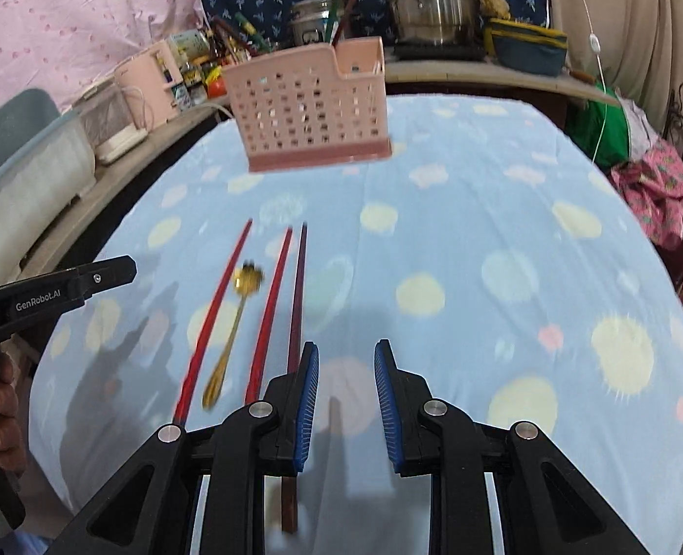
[request] Depth reading at the spot at pixel (344,76), in m? Digits only.
[reply] 0.27
[request] Can you measure the spot at pixel (273,57) to the spot at pixel (371,32), in m? Digits only.
[reply] 1.05
[request] Between the spot at pixel (357,167) and the spot at pixel (462,75), what's the distance, in m? Digits only.
[reply] 0.48
[request] The spot at pixel (341,193) from the spot at pixel (344,76), distance, in m? Digits only.
[reply] 0.13
